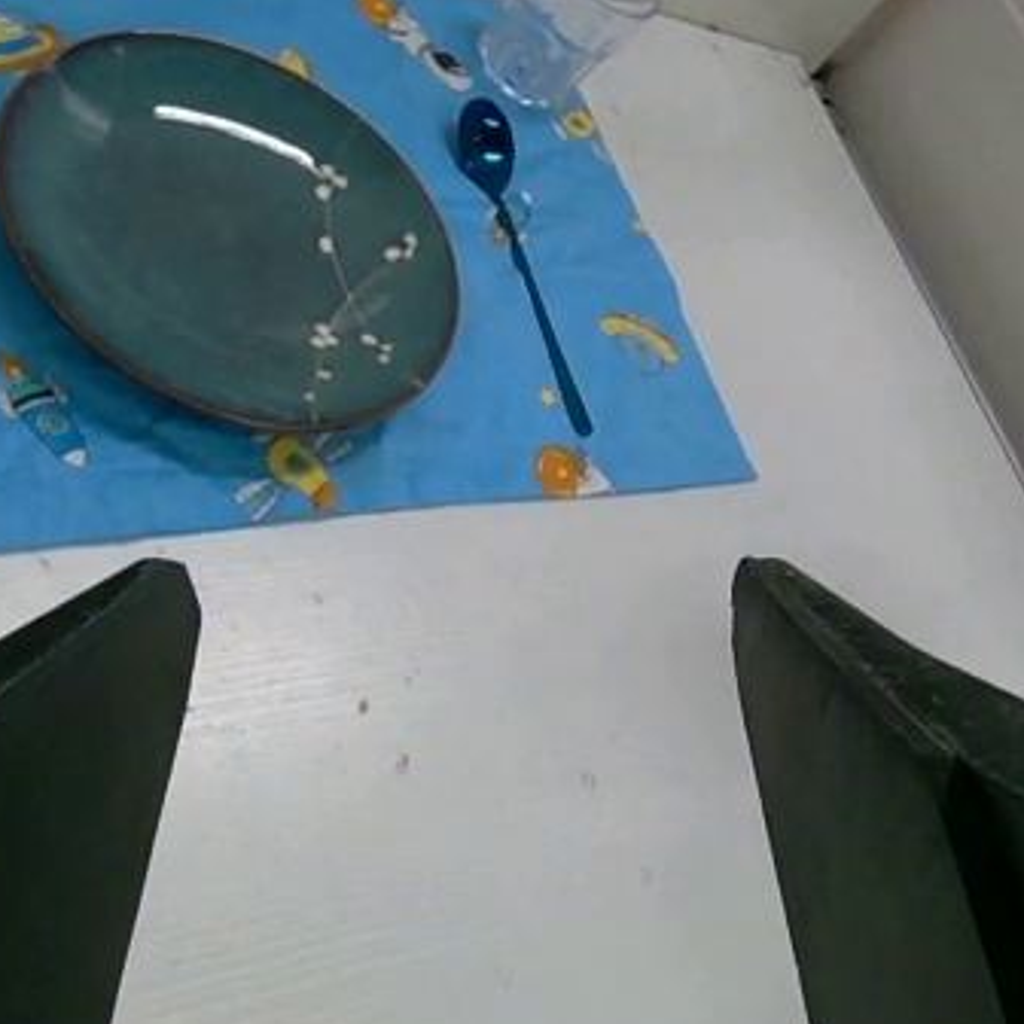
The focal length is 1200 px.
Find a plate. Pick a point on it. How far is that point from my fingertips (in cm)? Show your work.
Where the fingertips would meet: pixel (455, 580), depth ≈ 14.9 cm
Plate: pixel (227, 227), depth ≈ 54.0 cm
Ahead = object depth - fingertip depth = 54.0 - 14.9 = 39.1 cm
Right of the fingertips ≈ -11.9 cm
Down from the fingertips ≈ -11.8 cm
Straight-line distance = √(ahead² + right² + down²) = √(39.1² + (-11.9)² + (-11.8)²) = 42.5 cm
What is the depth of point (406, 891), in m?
0.441
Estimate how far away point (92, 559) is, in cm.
43.6
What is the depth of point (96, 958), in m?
0.115
